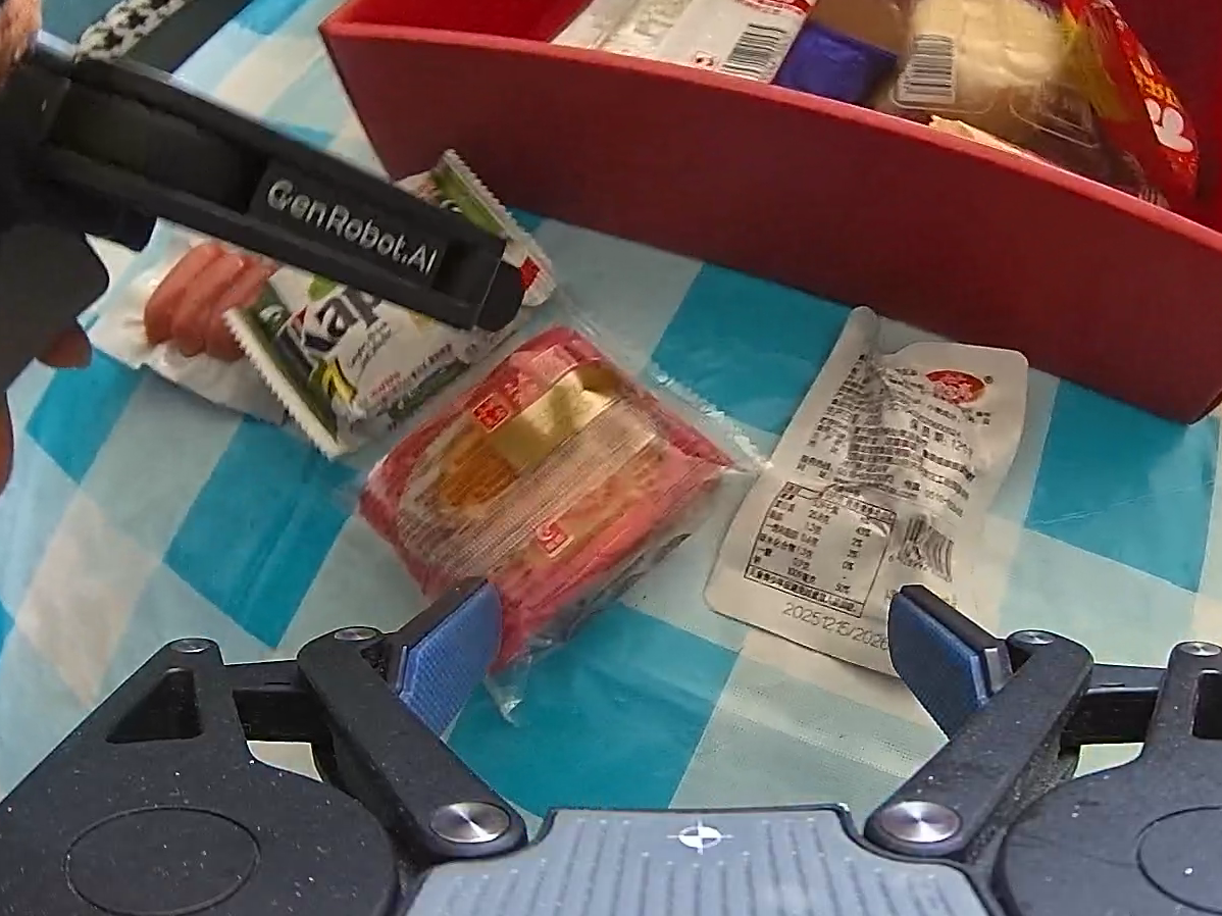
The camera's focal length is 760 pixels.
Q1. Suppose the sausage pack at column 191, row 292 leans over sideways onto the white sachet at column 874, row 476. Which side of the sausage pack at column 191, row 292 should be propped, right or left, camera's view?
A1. Right.

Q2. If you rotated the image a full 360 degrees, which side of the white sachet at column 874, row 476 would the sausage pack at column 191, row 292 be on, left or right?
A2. Left.

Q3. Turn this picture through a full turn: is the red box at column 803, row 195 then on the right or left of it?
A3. Right.

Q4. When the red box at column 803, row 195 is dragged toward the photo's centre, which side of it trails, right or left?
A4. Right.

